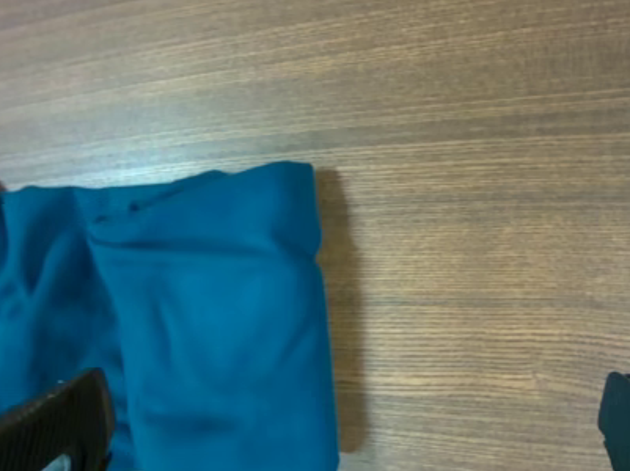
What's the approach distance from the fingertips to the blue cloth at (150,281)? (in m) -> The blue cloth at (150,281): 0.195 meters.
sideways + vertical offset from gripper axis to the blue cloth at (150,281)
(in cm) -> Go 13.6 centimeters to the left and 10.1 centimeters down.
